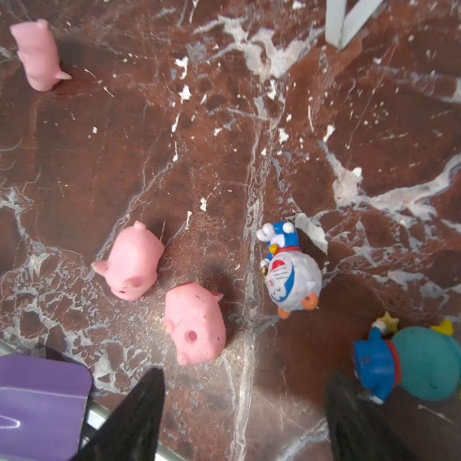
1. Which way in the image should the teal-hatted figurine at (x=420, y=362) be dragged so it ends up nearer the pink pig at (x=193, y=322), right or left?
left
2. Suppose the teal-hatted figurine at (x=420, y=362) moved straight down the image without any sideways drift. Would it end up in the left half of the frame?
no
